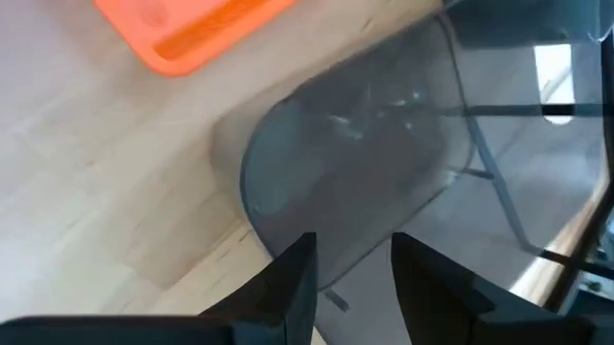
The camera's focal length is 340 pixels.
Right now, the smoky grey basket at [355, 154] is 112 mm from the gripper tips.
